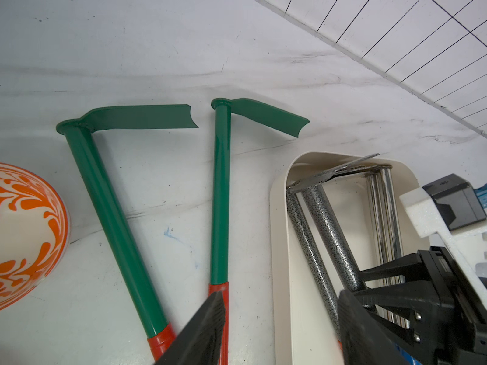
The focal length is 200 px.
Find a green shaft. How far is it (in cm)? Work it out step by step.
Location: (87, 157)
Endpoints: (73, 126), (159, 332)
Span in pixels = sqrt((159 - 73)^2 + (332 - 126)^2) = 223 px
True span: about 22.4 cm
Depth = focal length * true span / span in pixels = 200 * 22.4 / 223 = 20.1 cm
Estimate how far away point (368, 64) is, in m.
0.479
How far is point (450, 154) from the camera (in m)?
0.541
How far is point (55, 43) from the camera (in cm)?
24.4
